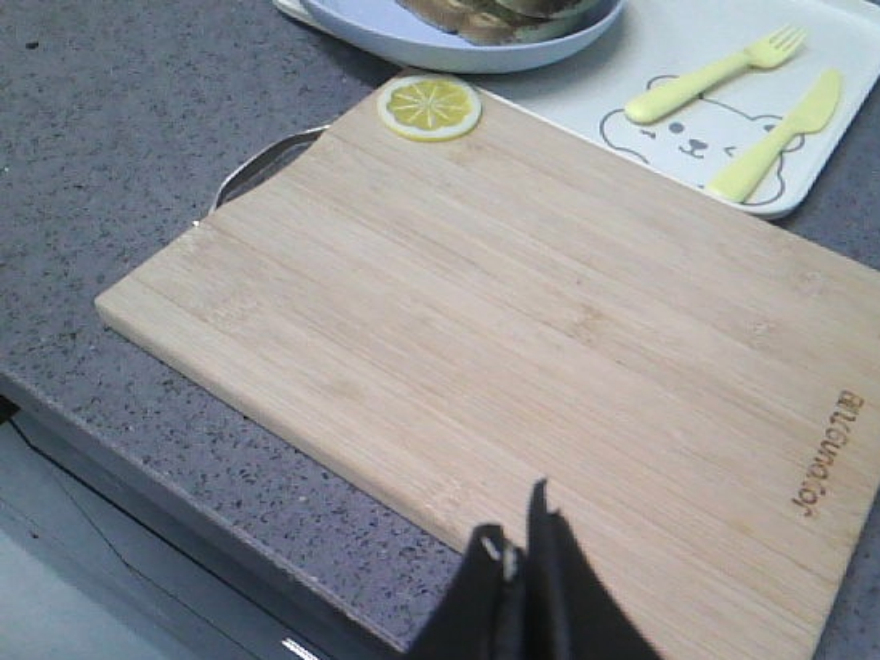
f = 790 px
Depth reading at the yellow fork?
53.2 cm
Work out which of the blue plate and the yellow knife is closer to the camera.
The yellow knife
